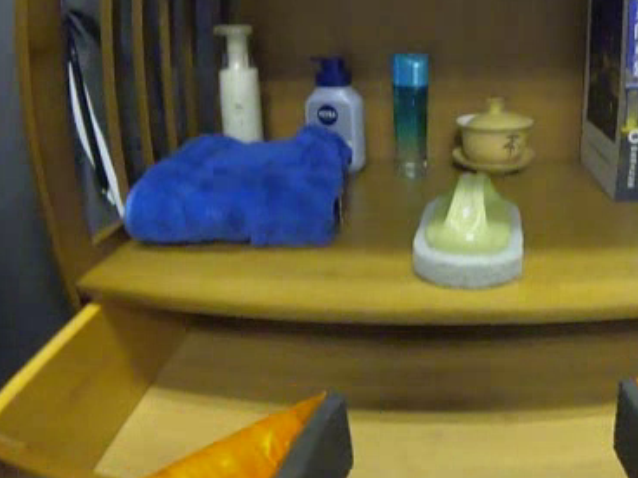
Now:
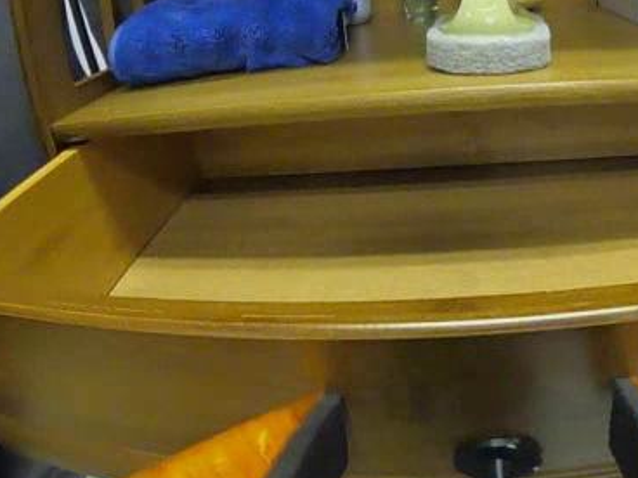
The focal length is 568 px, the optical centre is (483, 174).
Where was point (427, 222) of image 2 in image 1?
[406, 383]
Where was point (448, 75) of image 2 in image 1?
[430, 285]
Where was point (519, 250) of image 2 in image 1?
[483, 418]
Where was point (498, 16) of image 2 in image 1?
[478, 232]
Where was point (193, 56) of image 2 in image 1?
[202, 229]
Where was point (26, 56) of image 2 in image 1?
[51, 224]
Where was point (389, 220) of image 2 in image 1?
[372, 379]
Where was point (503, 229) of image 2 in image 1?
[471, 396]
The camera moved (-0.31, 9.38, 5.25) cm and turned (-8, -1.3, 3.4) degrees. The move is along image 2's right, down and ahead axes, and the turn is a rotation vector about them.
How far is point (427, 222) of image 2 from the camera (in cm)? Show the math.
In image 1: (406, 383)
Lens distortion: too large to triangulate
Depth by eye ≈ 38.6 cm
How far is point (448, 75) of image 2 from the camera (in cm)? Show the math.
In image 1: (430, 285)
Lens distortion: too large to triangulate
Depth by eye ≈ 31.9 cm
